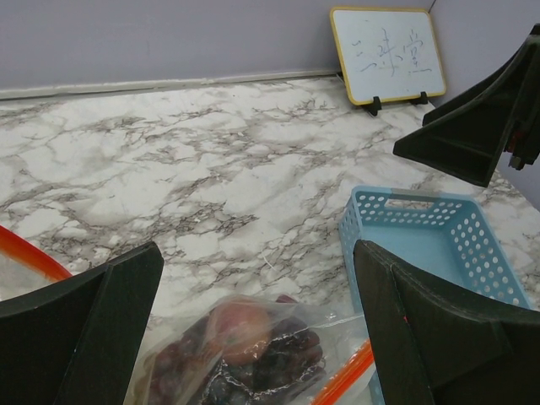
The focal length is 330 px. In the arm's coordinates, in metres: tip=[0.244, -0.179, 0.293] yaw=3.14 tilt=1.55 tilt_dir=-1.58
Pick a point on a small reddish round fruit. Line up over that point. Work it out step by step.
Small reddish round fruit: at (232, 324)
Going straight down, the gripper lands at: (230, 336)
Error right in the picture ≈ 0.002 m
Error up in the picture ≈ 0.014 m
Picture right, in the arm's axes = (cos(yaw), sin(yaw)) = (cos(3.14), sin(3.14)) = (-1.000, 0.002)
Picture up, in the arm's axes = (-sin(yaw), cos(yaw)) = (-0.002, -1.000)
Move = error right * picture right + error up * picture up = 0.002 * (-1.000, 0.002) + 0.014 * (-0.002, -1.000) = (-0.002, -0.014) m
Goal = tip + move = (0.244, -0.179) + (-0.002, -0.014) = (0.242, -0.193) m
Distance to move = sqrt((-0.002)^2 + (-0.014)^2) = 0.014 m
Lined up before the move (within 0.02 m)? 0.014 < 0.02, so yes
